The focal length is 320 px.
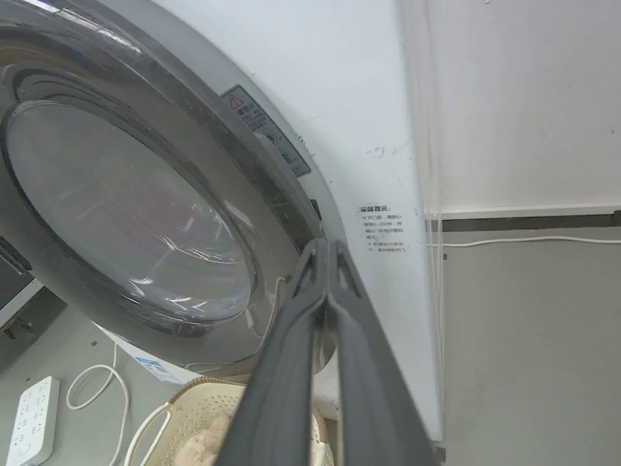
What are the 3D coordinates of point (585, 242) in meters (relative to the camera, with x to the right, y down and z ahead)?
(0.654, 0.022, 0.722)

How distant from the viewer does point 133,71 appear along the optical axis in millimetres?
159

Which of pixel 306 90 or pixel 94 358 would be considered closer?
pixel 306 90

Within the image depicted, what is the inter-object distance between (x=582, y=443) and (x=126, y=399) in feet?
3.002

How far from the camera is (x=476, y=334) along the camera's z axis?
0.641 m

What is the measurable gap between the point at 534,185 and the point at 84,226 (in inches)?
34.11

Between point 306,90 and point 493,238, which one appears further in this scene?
point 493,238

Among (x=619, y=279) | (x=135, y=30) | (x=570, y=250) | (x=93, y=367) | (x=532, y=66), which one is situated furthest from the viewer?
(x=93, y=367)

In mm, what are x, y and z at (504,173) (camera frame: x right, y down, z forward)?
(450, -138, 718)

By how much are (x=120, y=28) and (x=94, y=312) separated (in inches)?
17.18

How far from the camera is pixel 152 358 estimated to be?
62.8 cm

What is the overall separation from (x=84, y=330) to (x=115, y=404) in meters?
0.382

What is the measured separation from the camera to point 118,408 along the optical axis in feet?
2.468

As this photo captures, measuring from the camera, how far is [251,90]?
0.622 ft

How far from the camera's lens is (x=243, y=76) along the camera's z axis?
0.624ft

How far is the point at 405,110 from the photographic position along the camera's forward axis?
17.5 cm

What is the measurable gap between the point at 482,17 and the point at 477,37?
32mm

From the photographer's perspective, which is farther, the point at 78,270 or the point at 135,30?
the point at 78,270

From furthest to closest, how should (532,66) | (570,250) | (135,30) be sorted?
(570,250) > (532,66) > (135,30)

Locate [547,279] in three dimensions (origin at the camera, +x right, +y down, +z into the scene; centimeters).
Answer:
(52.7, 10.3, 68.4)

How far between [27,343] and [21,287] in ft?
0.728

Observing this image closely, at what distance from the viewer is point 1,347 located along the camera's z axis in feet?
3.586

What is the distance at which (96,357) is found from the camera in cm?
91.4
